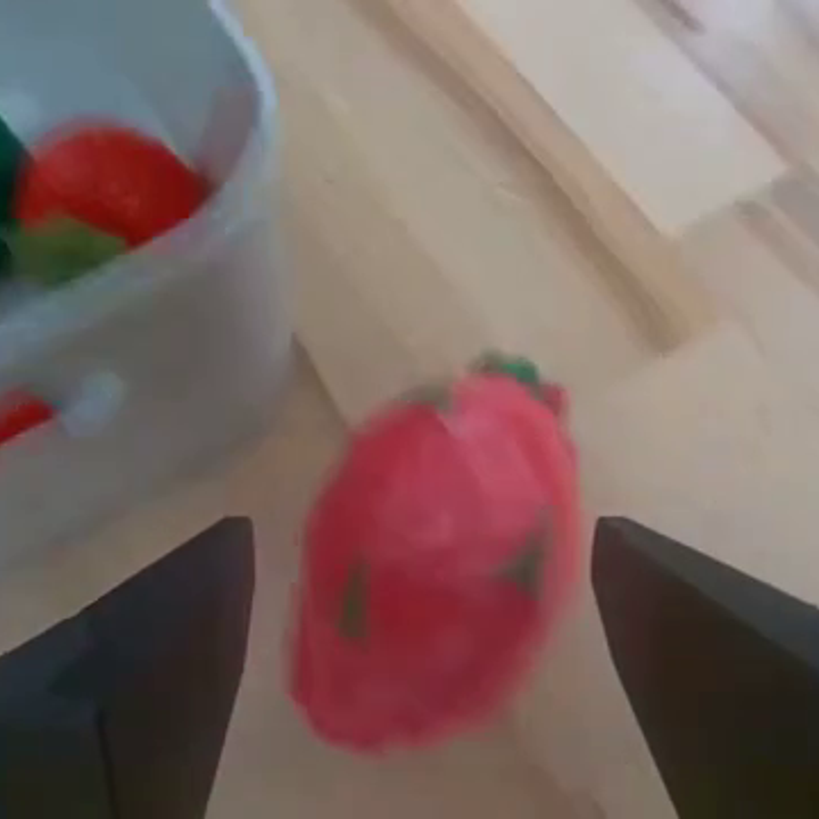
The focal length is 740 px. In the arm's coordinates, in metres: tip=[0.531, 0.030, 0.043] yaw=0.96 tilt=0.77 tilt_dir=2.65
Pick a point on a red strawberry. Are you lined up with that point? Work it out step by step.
Red strawberry: pixel (435, 574)
Where the gripper would land, going straight down: (438, 539)
Offset right in the image: about 0.000 m
Offset up in the image: about -0.005 m
Image right, in the arm's axes = (cos(yaw), sin(yaw)) = (cos(0.96), sin(0.96)) = (0.574, 0.819)
Image up, in the arm's axes = (-sin(yaw), cos(yaw)) = (-0.819, 0.574)
Move = offset right * image right + offset up * image up = 0.000 * (0.574, 0.819) + (-0.005) * (-0.819, 0.574) = (0.004, -0.003) m
Target = tip + move = (0.531, 0.030) + (0.004, -0.003) = (0.535, 0.027) m
Distance to move = sqrt(0.004^2 + (-0.003)^2) = 0.005 m
Lined up (within 0.02 m)? 0.005 < 0.02, so yes
